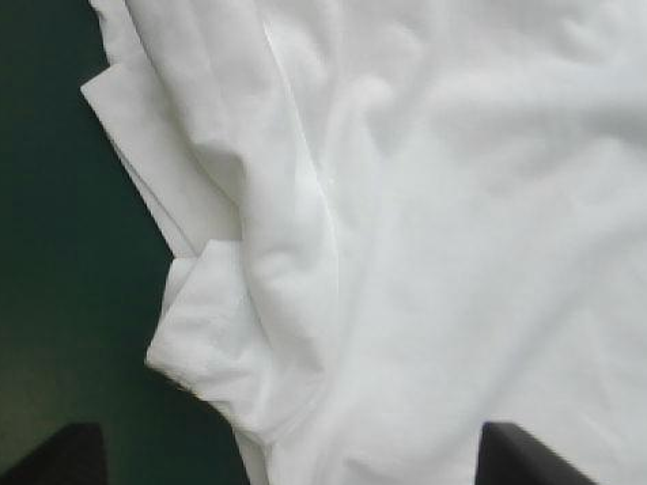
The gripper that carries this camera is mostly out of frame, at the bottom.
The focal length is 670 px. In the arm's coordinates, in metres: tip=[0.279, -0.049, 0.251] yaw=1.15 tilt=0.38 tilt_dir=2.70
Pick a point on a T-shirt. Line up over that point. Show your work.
T-shirt: pixel (472, 190)
Going straight down, the gripper lands at: (291, 374)
Offset right in the image ≈ 0.081 m
Offset up in the image ≈ 0.078 m
Image right, in the arm's axes = (cos(yaw), sin(yaw)) = (cos(1.15), sin(1.15)) = (0.408, 0.913)
Image up, in the arm's axes = (-sin(yaw), cos(yaw)) = (-0.913, 0.408)
Move = offset right × image right + offset up × image up = 0.081 × (0.408, 0.913) + 0.078 × (-0.913, 0.408) = (-0.038, 0.106) m
Target = tip + move = (0.279, -0.049) + (-0.038, 0.106) = (0.241, 0.057) m
Distance to move = √((-0.038)² + 0.106²) = 0.113 m
Lined up to begin with (within 0.02 m)? 0.113 ≥ 0.02, so no
